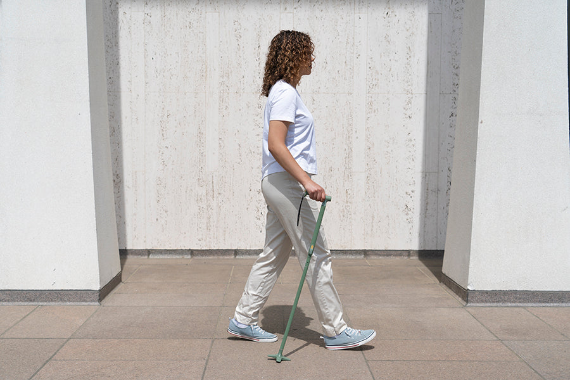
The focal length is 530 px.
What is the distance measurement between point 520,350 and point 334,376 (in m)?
1.45

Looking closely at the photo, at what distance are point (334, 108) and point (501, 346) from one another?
367 centimetres

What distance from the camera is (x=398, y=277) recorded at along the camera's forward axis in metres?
5.98

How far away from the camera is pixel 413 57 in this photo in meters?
6.68

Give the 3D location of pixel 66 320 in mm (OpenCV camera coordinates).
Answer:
(-1800, 1076, 4391)

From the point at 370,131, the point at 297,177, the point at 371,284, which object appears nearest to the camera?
the point at 297,177

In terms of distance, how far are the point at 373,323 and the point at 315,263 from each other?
105 cm

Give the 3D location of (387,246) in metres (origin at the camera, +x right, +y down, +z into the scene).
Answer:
(1.33, 0.73, 6.88)

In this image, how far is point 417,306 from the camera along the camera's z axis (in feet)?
16.0

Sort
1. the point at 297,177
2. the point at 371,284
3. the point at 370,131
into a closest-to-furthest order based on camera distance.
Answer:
1. the point at 297,177
2. the point at 371,284
3. the point at 370,131

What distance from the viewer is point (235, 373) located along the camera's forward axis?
11.2 feet

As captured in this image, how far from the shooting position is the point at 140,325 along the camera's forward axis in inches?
169

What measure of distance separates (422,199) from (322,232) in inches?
134

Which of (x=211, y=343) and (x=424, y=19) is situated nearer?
(x=211, y=343)

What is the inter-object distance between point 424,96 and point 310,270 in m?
3.78

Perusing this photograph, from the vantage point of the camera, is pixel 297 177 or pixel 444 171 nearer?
pixel 297 177

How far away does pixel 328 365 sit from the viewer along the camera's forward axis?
356cm

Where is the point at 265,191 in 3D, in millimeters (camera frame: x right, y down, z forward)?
(-140, 11, 3748)

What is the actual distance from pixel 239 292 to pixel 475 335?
225 centimetres

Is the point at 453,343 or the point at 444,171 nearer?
the point at 453,343

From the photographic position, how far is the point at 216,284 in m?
5.62

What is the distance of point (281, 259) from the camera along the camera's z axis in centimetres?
396

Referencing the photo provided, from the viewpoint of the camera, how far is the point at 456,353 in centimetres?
378
